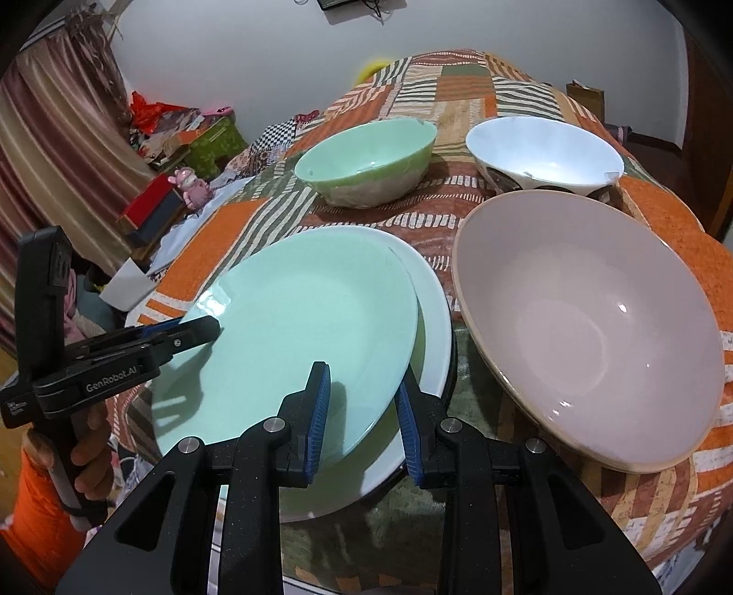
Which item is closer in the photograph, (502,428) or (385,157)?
(502,428)

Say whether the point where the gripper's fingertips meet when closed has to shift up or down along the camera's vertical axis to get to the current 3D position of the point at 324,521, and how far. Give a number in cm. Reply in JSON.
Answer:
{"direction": "down", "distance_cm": 6.2}

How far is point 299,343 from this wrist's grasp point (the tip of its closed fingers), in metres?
0.047

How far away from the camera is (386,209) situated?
9.42 inches

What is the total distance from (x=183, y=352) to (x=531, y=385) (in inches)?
8.64

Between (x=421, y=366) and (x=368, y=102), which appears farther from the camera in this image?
(x=368, y=102)

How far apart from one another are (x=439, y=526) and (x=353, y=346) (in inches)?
3.73

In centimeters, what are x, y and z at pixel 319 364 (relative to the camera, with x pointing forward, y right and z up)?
(11.5, -1.6, -2.5)

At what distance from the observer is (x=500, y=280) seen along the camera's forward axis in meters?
0.132

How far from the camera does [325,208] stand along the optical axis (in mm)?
275

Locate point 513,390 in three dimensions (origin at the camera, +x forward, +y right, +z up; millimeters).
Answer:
(67, 43, -24)

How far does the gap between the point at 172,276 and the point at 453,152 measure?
386 mm

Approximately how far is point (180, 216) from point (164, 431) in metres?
1.179

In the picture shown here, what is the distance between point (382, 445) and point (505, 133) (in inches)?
11.32

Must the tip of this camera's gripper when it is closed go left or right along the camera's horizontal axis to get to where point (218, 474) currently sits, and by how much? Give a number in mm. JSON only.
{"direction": "left", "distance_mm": 41}

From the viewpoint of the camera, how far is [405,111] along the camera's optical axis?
1.347 ft

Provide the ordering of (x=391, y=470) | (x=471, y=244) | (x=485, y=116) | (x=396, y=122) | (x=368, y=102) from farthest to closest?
(x=368, y=102) > (x=485, y=116) > (x=396, y=122) > (x=471, y=244) > (x=391, y=470)

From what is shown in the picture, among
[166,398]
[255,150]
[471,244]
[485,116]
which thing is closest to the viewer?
[471,244]

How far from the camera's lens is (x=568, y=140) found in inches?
7.29

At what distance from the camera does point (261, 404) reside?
13.9 cm

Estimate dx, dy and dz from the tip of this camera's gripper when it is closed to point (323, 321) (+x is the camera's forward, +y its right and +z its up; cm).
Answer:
(3.1, -2.1, 2.6)

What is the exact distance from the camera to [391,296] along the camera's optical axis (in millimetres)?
138

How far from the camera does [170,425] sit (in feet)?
0.447

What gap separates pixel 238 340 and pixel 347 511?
5.00 inches

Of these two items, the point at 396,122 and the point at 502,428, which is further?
the point at 396,122

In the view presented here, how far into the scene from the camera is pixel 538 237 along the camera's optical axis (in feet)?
0.451

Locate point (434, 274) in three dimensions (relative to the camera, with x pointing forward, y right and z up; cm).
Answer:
(14.5, 4.0, 1.6)
